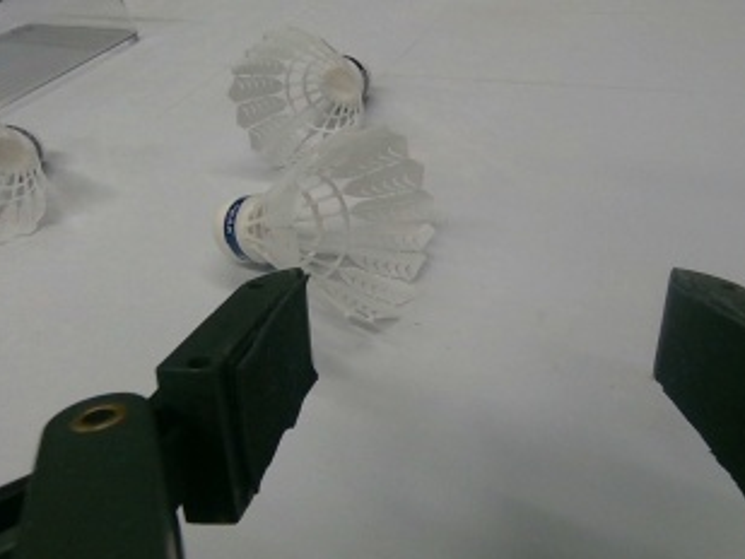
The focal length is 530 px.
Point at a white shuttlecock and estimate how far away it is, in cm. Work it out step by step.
Pixel: (300, 90)
Edges: (237, 122), (353, 57)
Span in the image = √((353 − 237)² + (122 − 57)²) = 133 px
True span ≈ 6.8 cm
Depth = focal length × true span ÷ span in the image = 530 × 6.8 ÷ 133 = 27.1 cm
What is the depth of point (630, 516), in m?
0.12
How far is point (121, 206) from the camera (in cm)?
24.9
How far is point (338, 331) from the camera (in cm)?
17.7
